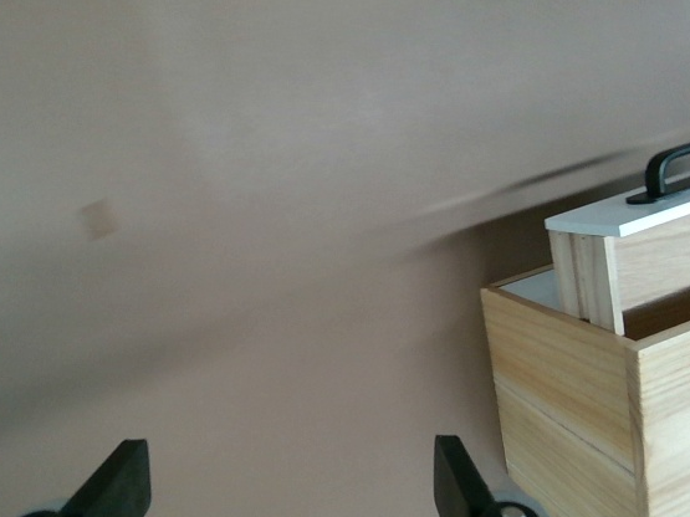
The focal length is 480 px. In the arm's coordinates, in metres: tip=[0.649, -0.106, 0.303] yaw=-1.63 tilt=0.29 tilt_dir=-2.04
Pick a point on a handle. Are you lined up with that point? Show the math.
Handle: at (659, 189)
Where the gripper would land: (227, 268)
Gap right in the picture ≈ 0.327 m
Gap up in the picture ≈ 0.071 m
Picture right, in the arm's axes = (cos(yaw), sin(yaw)) = (cos(-1.63), sin(-1.63)) = (-0.059, -0.998)
Picture up, in the arm's axes = (-sin(yaw), cos(yaw)) = (0.998, -0.059)
Move = gap right * picture right + gap up * picture up = 0.327 * (-0.059, -0.998) + 0.071 * (0.998, -0.059) = (0.052, -0.331) m
Target = tip + move = (0.649, -0.106) + (0.052, -0.331) = (0.701, -0.437) m
Length of the move = sqrt(0.052^2 + (-0.331)^2) = 0.335 m
Lined up (within 0.02 m)? 0.335 >= 0.02, so no
